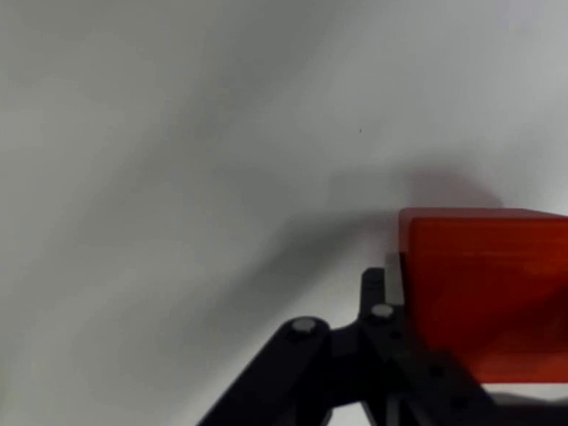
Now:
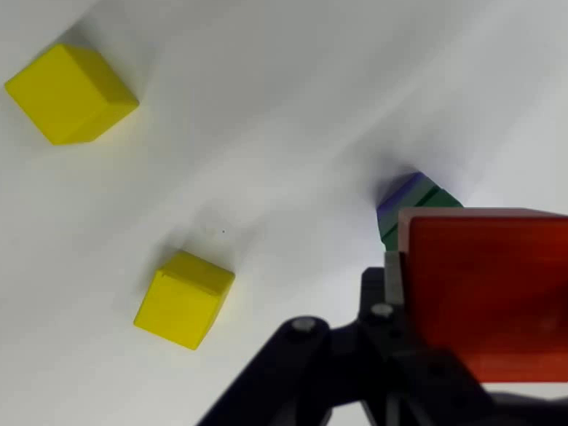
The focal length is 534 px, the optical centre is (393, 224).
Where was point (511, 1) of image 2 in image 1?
out of view
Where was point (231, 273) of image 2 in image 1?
out of view
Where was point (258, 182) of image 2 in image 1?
out of view
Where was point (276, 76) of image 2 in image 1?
hidden
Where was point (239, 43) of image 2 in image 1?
[180, 342]
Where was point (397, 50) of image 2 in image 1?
hidden
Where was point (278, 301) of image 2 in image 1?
out of view
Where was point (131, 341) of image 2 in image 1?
out of view
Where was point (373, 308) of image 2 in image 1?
on the gripper
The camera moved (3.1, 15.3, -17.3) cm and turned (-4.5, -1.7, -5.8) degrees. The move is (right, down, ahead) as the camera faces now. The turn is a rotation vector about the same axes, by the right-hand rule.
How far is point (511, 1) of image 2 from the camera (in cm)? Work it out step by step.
In image 1: out of view, so can't triangulate
Estimated depth ~ 39.4 cm
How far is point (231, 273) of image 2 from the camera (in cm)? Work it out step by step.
In image 1: out of view, so can't triangulate
Estimated depth ~ 42.2 cm
